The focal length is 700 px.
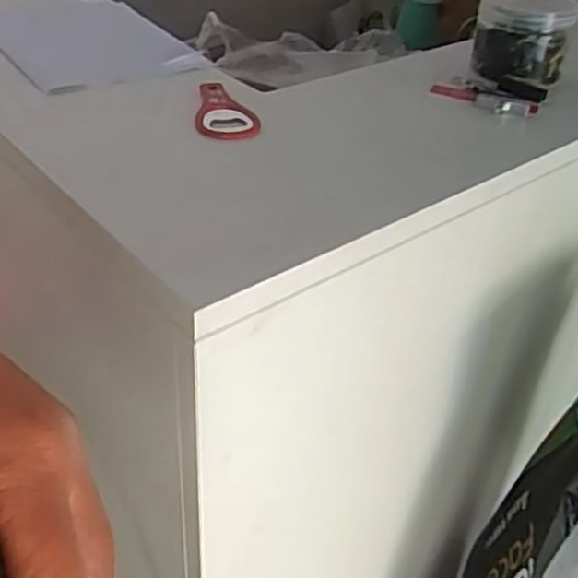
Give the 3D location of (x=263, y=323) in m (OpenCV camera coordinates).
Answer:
(-0.014, 0.018, 0.378)

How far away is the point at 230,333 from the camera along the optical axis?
36.5 cm

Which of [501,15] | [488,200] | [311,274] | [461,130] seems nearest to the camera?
[311,274]

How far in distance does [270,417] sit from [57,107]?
0.287m

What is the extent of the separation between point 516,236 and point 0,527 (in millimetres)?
445

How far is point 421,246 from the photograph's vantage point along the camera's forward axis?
17.70 inches

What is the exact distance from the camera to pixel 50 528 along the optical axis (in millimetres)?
186

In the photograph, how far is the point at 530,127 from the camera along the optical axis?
54.9 cm

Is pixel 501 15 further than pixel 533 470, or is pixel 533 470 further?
pixel 533 470

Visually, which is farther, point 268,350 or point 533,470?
point 533,470

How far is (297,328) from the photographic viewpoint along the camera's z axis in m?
0.402

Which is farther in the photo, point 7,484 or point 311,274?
point 311,274

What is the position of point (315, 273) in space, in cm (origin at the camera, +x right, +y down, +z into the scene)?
(1.5, -0.9, 38.7)

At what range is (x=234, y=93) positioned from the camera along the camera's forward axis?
1.807 feet

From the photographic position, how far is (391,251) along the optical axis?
428 mm

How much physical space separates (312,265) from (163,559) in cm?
24.8

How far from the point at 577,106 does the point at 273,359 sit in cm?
37.1

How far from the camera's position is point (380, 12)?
2599 mm

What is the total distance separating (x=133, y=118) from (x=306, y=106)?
5.35 inches

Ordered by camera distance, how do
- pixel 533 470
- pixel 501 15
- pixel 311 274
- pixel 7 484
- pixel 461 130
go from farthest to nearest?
pixel 533 470 → pixel 501 15 → pixel 461 130 → pixel 311 274 → pixel 7 484

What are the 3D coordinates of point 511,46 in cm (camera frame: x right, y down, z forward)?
(19.6, -21.4, 61.0)

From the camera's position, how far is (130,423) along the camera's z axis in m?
0.470

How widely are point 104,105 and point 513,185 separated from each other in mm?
307
